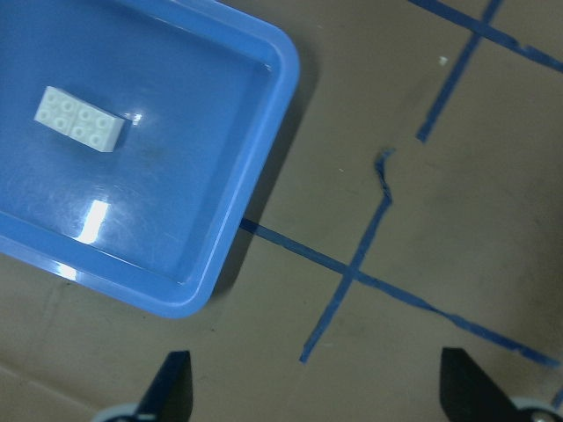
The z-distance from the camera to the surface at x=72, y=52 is 36.3 centimeters.
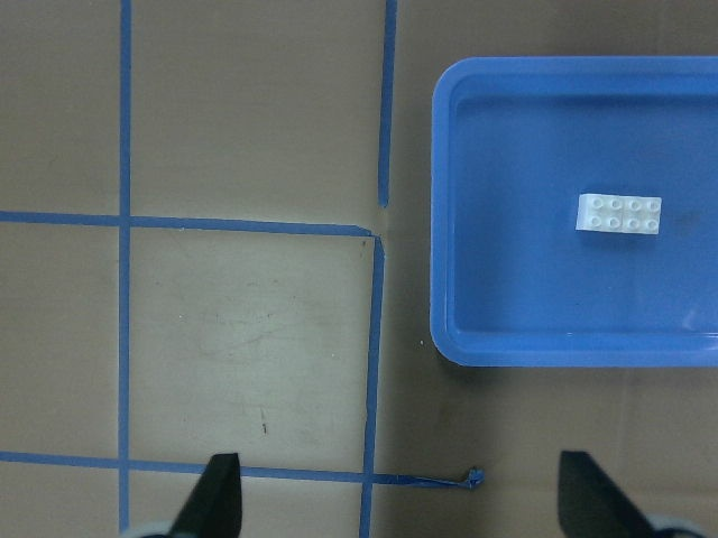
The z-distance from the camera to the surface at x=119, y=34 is 47.2 centimeters.
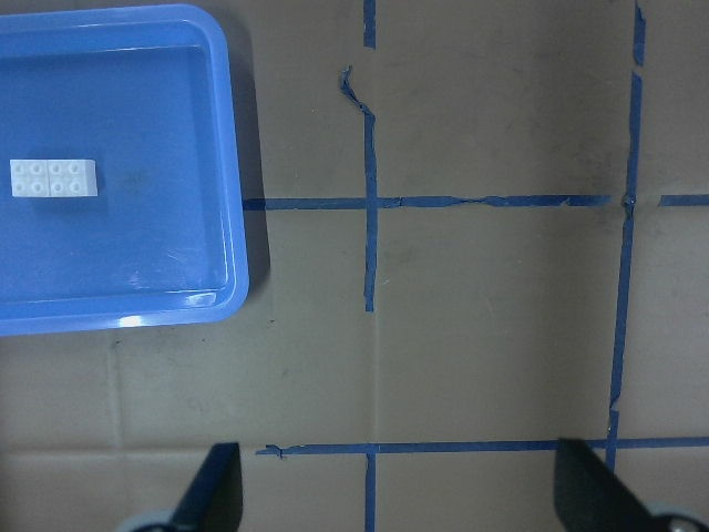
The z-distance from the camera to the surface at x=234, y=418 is 49.8 centimeters.
